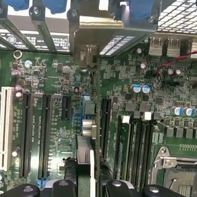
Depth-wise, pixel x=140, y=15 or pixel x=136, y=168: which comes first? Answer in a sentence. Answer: The closer one is pixel x=140, y=15.
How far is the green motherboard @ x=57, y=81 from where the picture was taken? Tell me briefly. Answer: 218mm.
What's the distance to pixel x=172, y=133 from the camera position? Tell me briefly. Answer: Somewhere near 229mm.
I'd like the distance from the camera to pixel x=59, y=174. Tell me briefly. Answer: Around 224mm.
